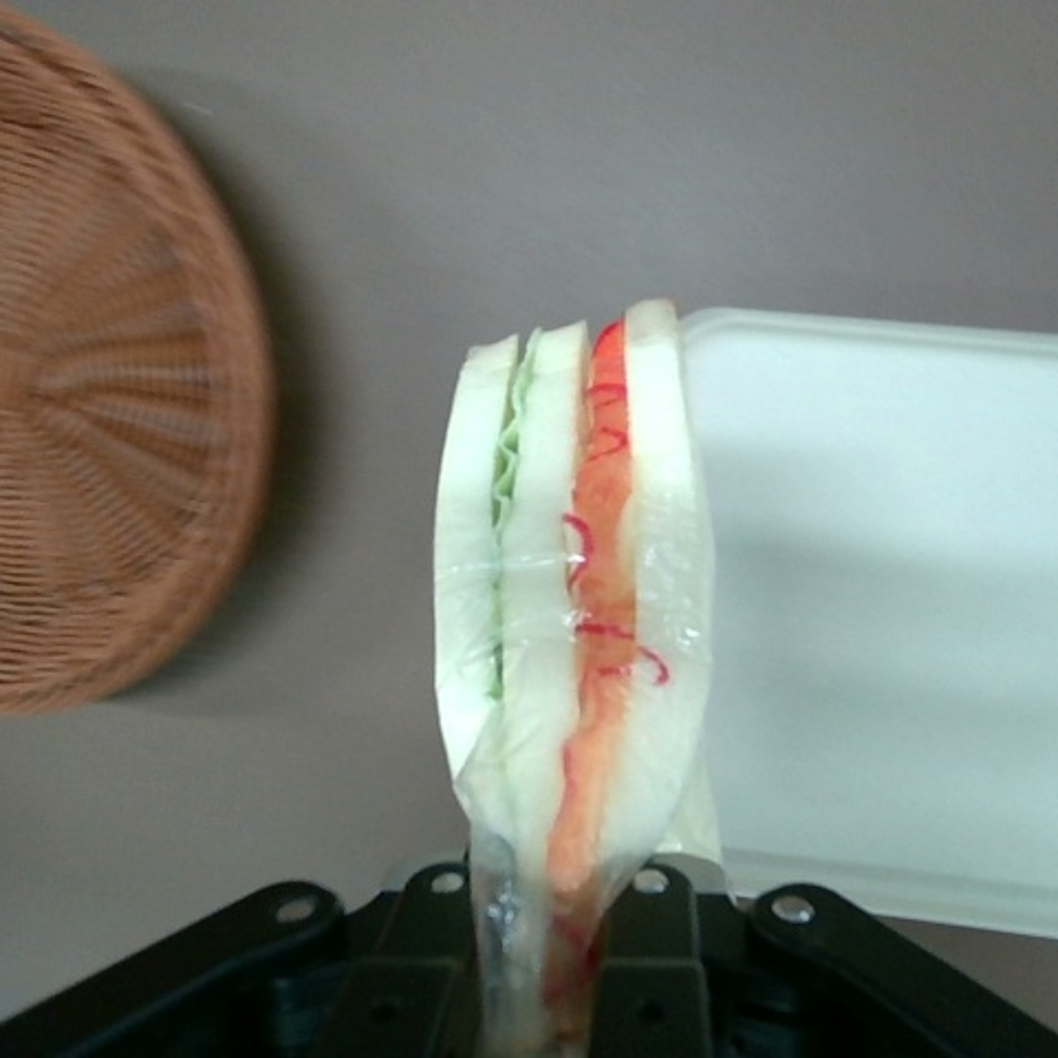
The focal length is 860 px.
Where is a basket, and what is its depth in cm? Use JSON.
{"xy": [100, 391], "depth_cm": 38.3}
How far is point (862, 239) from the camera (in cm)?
35.1
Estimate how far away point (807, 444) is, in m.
0.37
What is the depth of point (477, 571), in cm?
15.1
